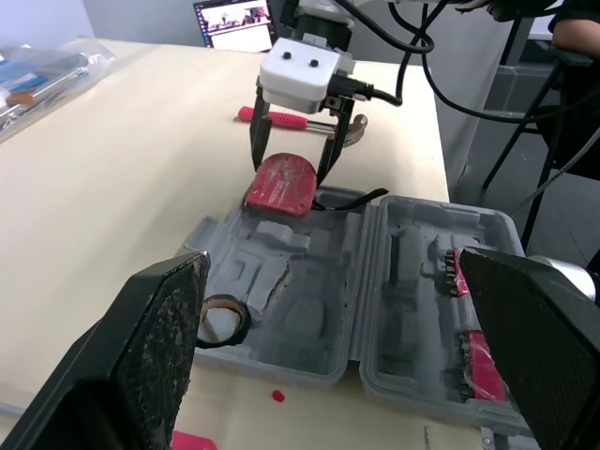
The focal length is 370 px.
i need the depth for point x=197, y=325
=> 9.3 cm
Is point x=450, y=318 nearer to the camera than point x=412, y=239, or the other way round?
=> Point x=450, y=318
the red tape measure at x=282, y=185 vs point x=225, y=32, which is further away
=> Point x=225, y=32
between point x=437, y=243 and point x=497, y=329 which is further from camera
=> Point x=437, y=243
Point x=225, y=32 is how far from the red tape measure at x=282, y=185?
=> 91.7 cm
